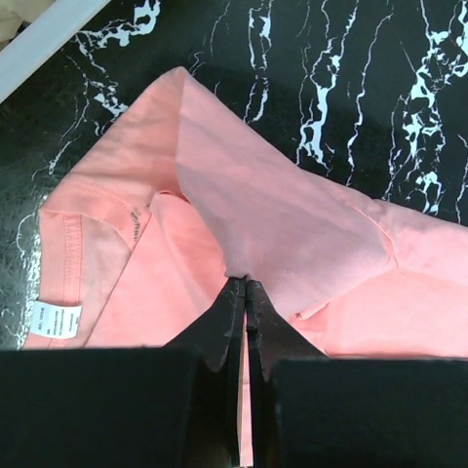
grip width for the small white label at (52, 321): 3.2 cm
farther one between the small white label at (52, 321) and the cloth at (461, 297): the cloth
